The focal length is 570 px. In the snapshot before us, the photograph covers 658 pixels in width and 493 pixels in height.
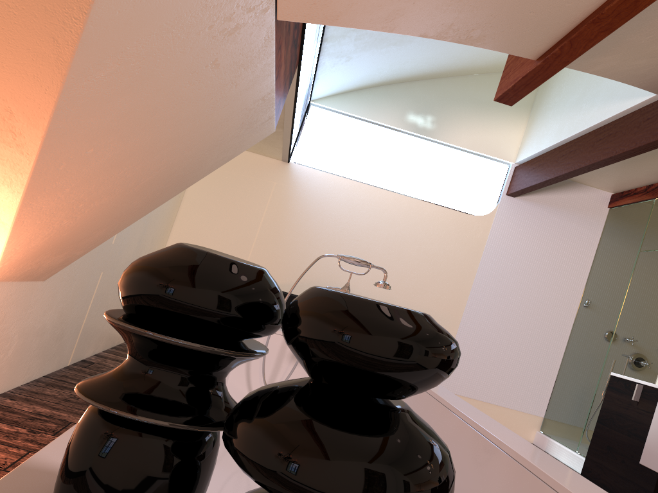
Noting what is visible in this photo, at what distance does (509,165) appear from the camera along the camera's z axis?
5481 mm

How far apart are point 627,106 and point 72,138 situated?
3.52 metres

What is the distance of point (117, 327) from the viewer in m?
0.38

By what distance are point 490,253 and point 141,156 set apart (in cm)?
409

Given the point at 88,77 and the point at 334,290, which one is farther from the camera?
the point at 88,77

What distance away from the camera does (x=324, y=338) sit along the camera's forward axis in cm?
33

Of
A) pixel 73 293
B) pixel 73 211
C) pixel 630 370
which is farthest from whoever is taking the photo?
pixel 630 370

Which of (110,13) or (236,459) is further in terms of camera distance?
(110,13)

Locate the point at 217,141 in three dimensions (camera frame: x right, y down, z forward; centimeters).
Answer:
(-46, -53, 236)

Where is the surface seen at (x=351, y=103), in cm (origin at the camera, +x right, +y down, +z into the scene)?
(21, -157, 536)

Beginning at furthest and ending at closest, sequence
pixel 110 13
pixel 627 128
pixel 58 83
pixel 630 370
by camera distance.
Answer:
1. pixel 630 370
2. pixel 627 128
3. pixel 58 83
4. pixel 110 13

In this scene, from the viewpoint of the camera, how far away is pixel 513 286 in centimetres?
541

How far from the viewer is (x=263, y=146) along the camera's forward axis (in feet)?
16.0

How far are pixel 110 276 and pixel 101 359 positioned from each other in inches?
24.6

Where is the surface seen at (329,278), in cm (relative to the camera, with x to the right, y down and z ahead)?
(1, 9, 526)

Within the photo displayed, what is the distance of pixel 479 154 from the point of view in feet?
17.9

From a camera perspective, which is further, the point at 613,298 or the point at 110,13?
the point at 613,298

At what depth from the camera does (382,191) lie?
5.33 meters

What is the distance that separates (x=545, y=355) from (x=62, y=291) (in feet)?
14.2

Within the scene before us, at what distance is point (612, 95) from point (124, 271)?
436 centimetres

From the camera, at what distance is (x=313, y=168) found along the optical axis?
17.4ft

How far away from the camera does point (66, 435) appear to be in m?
0.55

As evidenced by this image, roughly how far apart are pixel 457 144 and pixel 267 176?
1.83 meters
